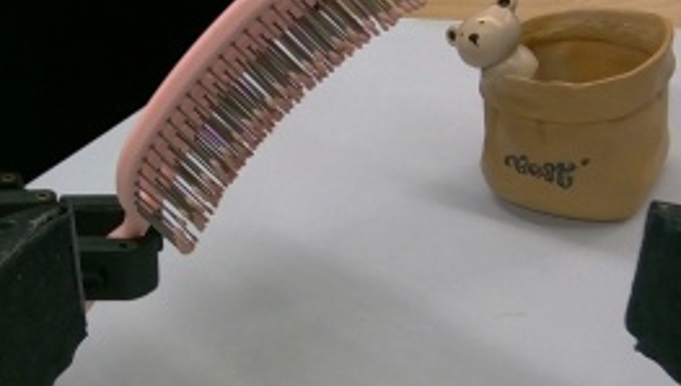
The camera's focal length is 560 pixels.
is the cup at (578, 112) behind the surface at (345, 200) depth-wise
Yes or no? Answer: No
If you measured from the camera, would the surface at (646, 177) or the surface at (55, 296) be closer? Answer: The surface at (55, 296)
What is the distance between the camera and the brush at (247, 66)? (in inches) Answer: 6.6 in
